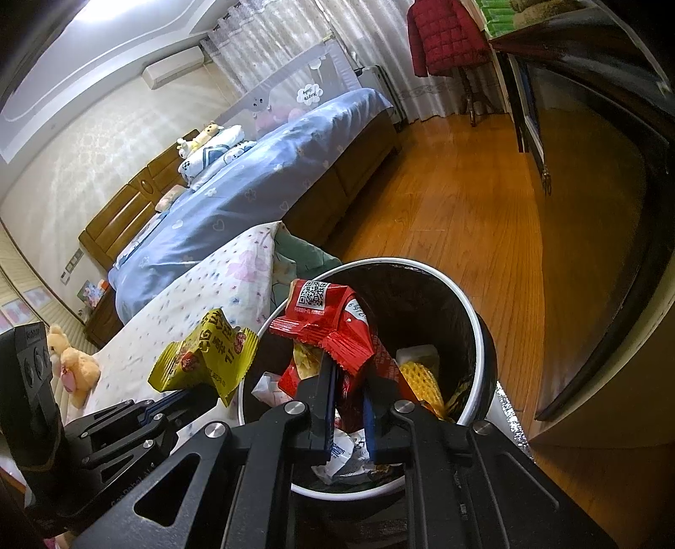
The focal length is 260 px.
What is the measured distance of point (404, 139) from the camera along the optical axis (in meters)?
1.668

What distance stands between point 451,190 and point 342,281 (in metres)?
1.003

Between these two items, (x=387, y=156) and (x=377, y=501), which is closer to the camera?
(x=377, y=501)

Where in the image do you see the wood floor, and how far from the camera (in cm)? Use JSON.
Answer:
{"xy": [456, 190], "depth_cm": 100.7}

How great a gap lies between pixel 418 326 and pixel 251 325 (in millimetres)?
170

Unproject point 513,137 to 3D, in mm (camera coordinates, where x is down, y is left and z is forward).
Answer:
(-906, -1010, 1100)

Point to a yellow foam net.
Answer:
(418,380)

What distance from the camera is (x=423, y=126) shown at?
5.717 ft

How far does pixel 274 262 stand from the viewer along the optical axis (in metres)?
0.350

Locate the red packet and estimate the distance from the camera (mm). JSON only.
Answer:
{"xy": [329, 317], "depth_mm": 116}

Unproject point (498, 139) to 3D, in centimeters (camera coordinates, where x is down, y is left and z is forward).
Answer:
(-90.2, -92.6, 115.8)

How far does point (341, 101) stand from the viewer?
1.127 metres

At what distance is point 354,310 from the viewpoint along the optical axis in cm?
10.9

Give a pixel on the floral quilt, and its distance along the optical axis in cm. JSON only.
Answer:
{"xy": [220, 287], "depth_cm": 29.6}

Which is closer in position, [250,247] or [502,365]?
[250,247]

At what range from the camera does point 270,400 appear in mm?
188

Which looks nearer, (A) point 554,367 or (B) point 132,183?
(A) point 554,367

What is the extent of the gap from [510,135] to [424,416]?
174.0 cm

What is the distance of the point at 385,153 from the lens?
1.398 metres

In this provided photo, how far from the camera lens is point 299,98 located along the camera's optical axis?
5.015ft

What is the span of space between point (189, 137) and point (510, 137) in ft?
9.660
